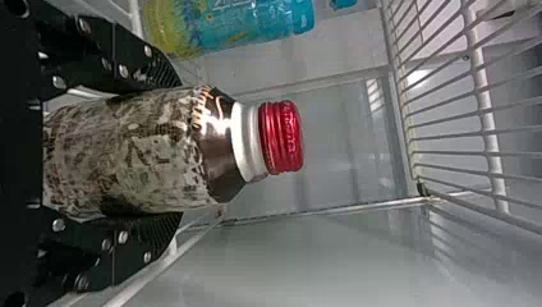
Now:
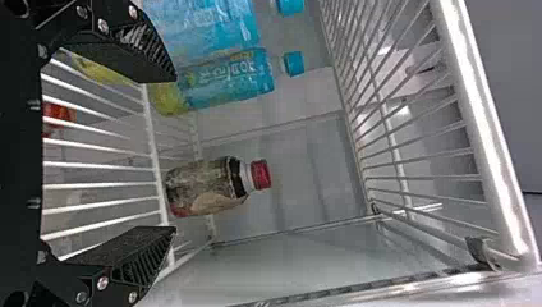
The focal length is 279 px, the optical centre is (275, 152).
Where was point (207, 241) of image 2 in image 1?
[217, 217]
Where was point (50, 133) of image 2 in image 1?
hidden
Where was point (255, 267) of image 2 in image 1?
[282, 266]
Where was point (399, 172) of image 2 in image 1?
[491, 146]
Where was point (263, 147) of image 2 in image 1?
hidden
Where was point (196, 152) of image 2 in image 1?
hidden
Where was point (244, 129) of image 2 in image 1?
[265, 86]
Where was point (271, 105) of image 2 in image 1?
[300, 56]
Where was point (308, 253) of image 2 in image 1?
[354, 249]
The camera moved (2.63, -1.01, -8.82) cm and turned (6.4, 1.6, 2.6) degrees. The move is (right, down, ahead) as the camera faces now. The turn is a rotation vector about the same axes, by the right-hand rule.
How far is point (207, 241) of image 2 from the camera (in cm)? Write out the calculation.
Match in image 1: (217, 217)
Lens distortion: small
With the camera's turn undone = (217, 217) rotated by (-6.4, -1.6, -2.6) degrees = (211, 254)
Parallax in y = 254 - 241 = 13 px
Pixels from centre = 254 - 152 = 102 px
Depth = (focal length · move down - pixels from centre · move ahead) / parallax = (279 · (-1.01) - 102 · (-8.82)) / 13 = (-281.79 - (-899.64)) / 13 = 617.85 / 13 = 47.5 cm
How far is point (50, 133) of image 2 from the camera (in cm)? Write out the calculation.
Match in image 1: hidden, so can't triangulate
Depth ≈ 43.1 cm
